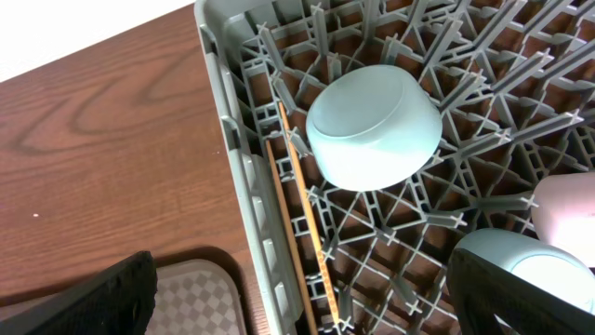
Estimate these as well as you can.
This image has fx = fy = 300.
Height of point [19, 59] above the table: 0.021m.
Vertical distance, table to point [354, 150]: 0.111m.
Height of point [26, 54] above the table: 0.024m.
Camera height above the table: 0.345m.
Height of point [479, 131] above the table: 0.023m.
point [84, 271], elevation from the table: 0.000m.
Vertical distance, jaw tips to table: 0.247m.
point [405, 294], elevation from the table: 0.024m.
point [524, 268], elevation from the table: 0.128m.
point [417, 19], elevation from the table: 0.026m.
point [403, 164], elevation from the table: 0.106m.
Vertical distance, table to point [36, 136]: 0.000m.
